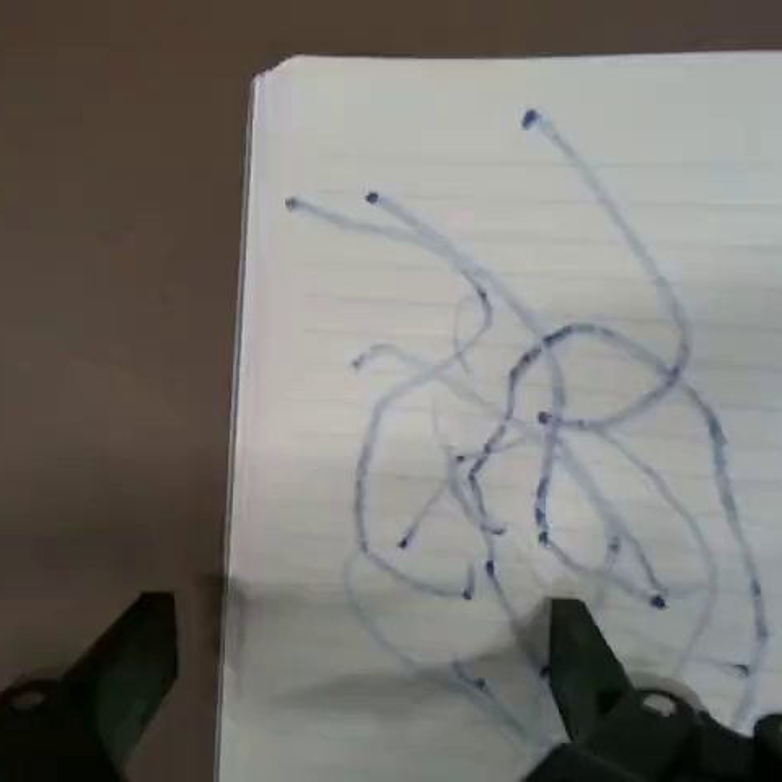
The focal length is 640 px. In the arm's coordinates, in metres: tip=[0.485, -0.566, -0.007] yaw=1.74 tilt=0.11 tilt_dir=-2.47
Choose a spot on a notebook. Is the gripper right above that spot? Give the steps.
Notebook: at (575, 308)
Where the gripper would land: (365, 605)
Error right in the picture ≈ 0.049 m
Error up in the picture ≈ 0.071 m
Picture right, in the arm's axes = (cos(yaw), sin(yaw)) = (cos(1.74), sin(1.74)) = (-0.168, 0.986)
Picture up, in the arm's axes = (-sin(yaw), cos(yaw)) = (-0.986, -0.168)
Move = error right × picture right + error up × picture up = 0.049 × (-0.168, 0.986) + 0.071 × (-0.986, -0.168) = (-0.078, 0.036) m
Goal = tip + move = (0.485, -0.566) + (-0.078, 0.036) = (0.407, -0.530) m
Distance to move = √((-0.078)² + 0.036²) = 0.086 m
Lined up (within 0.02 m)? 0.086 ≥ 0.02, so no
